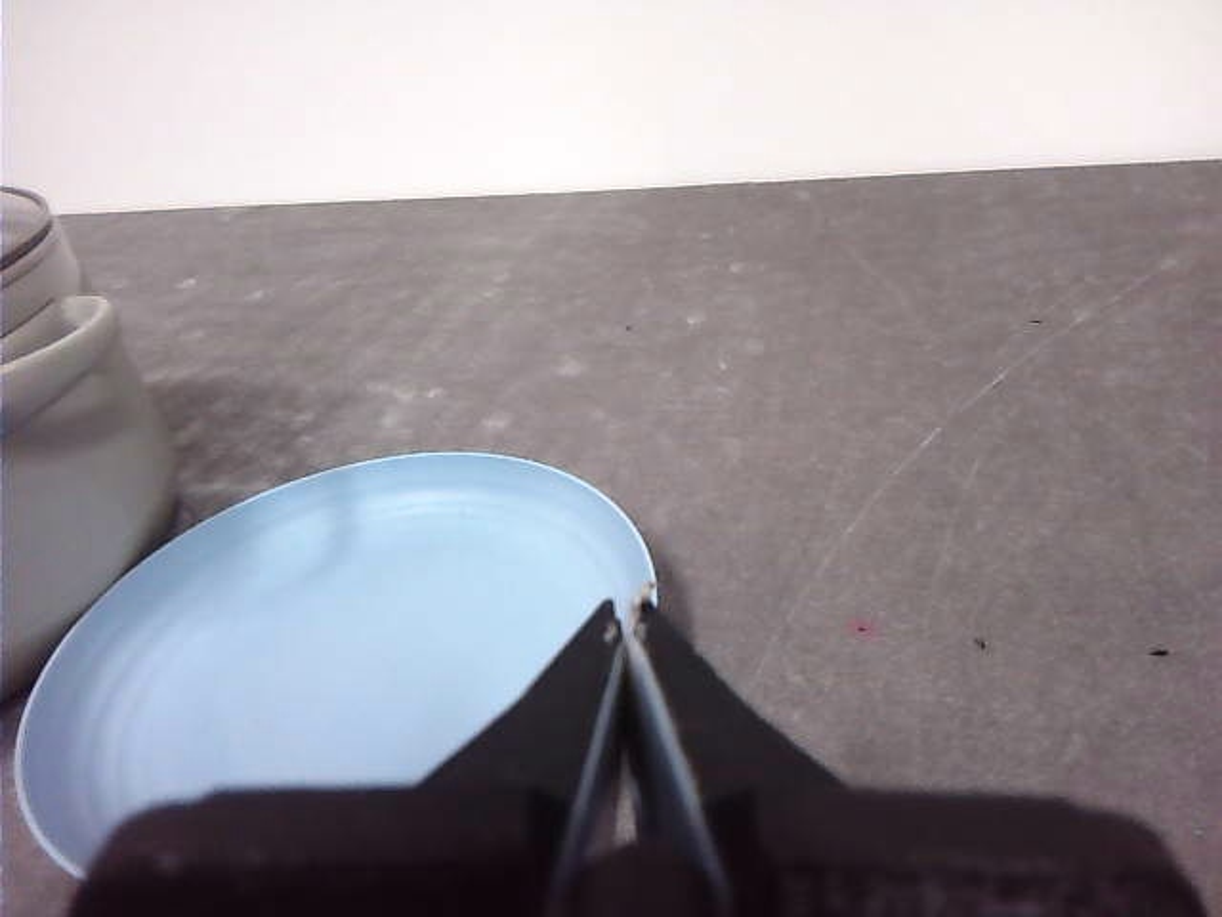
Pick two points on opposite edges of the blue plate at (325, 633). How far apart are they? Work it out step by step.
Real span ≈ 19.9 cm
Edge pixels: (20, 724), (645, 550)
Span in the image = √((645 − 20)² + (724 − 550)²) = 649 px
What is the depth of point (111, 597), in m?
0.306
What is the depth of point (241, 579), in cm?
33.6
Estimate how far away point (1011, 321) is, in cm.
46.6
